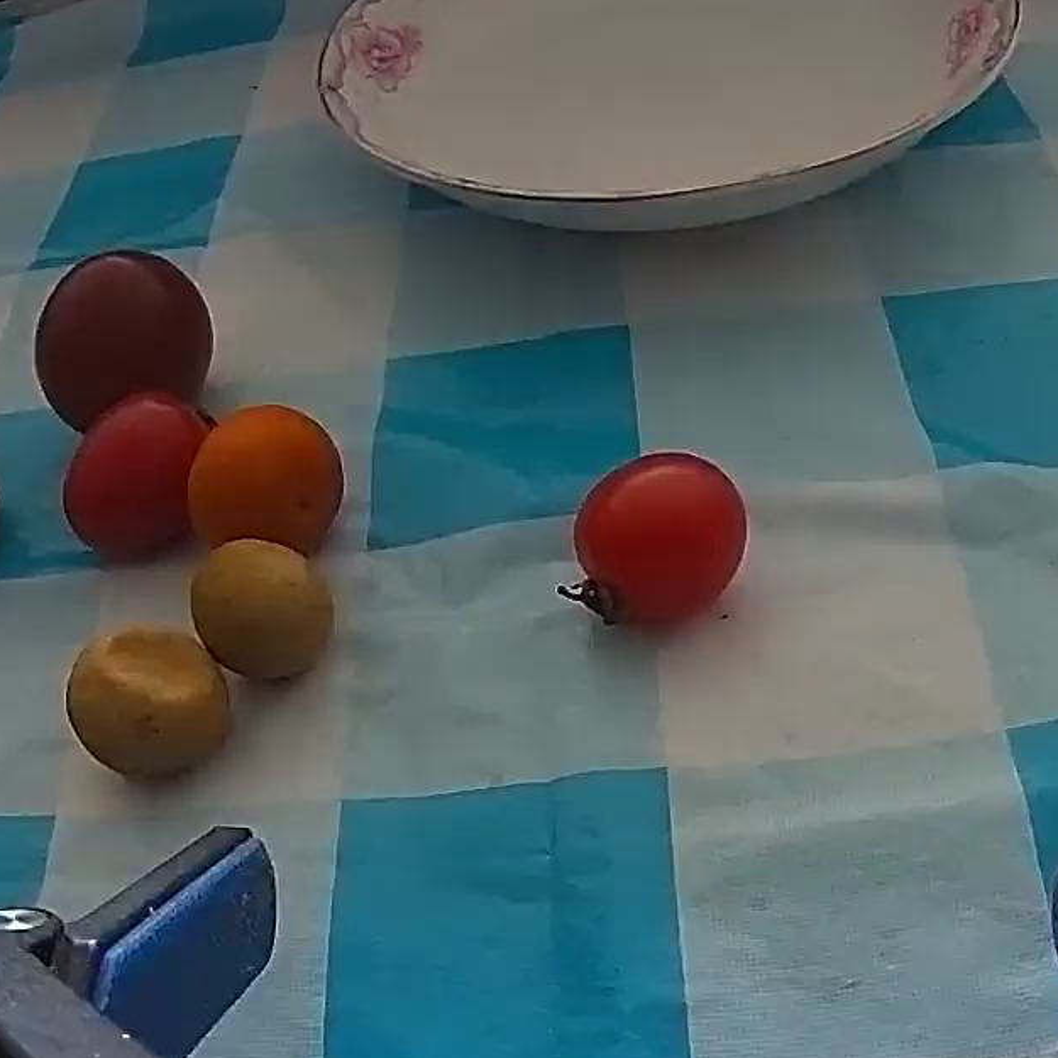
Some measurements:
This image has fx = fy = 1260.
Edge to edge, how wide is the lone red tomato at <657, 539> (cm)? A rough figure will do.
About 3 centimetres

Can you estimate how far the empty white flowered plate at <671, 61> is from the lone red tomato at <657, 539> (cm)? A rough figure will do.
About 19 centimetres

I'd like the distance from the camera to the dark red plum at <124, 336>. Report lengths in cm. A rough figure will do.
About 25 centimetres

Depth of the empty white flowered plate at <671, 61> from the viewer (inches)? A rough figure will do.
About 13 inches

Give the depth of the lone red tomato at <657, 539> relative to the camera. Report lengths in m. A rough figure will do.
About 0.21 metres

